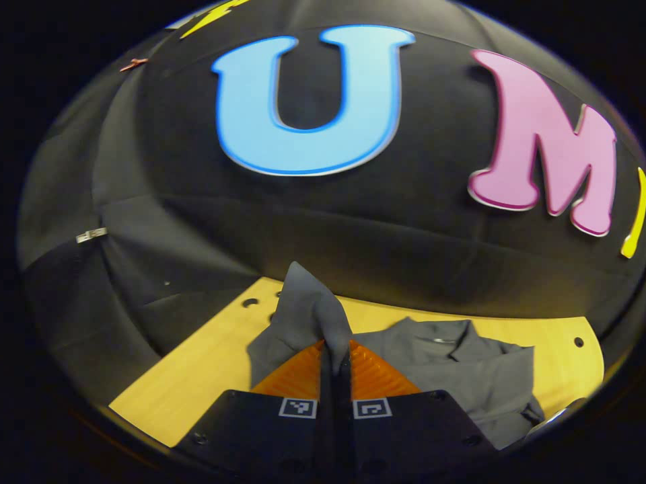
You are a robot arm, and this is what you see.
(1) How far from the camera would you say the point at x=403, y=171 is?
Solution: 0.261 m
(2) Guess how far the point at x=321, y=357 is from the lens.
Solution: 0.112 m
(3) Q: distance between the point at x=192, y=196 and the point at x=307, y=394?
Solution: 0.509 m
